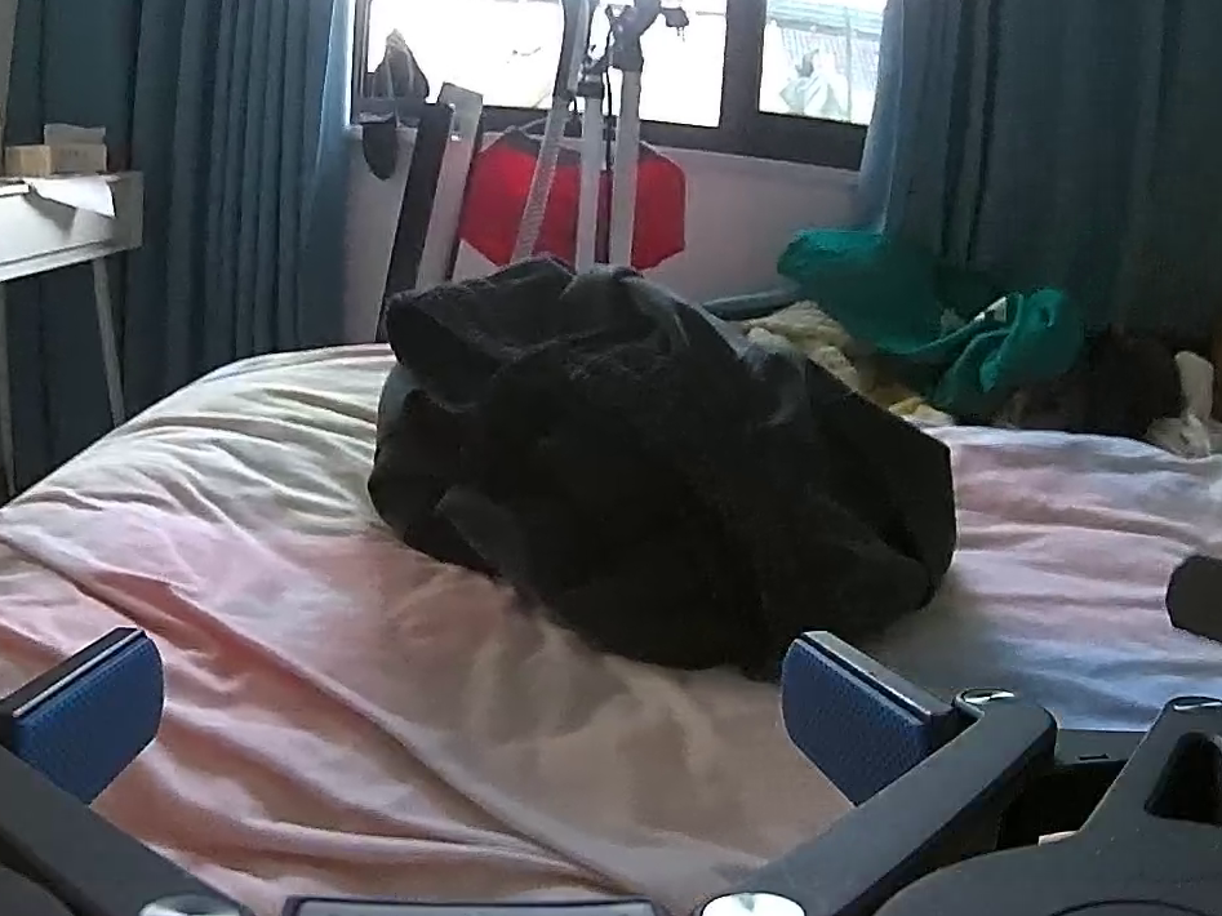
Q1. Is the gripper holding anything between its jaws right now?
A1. No, it looks empty.

Q2. Looking at this picture, how long is the black clothes at (661, 465)? No need to be exact. Use a full sentence.
A2. The maximum extent of the black clothes at (661, 465) is roughly 35 centimetres.

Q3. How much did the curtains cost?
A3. Can't tell from the photo.

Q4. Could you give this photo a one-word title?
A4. Bedroom

Q5. Please work out how wide the black clothes at (661, 465) is. No need to be exact. Use a full sentence.
A5. From the image, the width of the black clothes at (661, 465) is estimated at 18 centimetres.

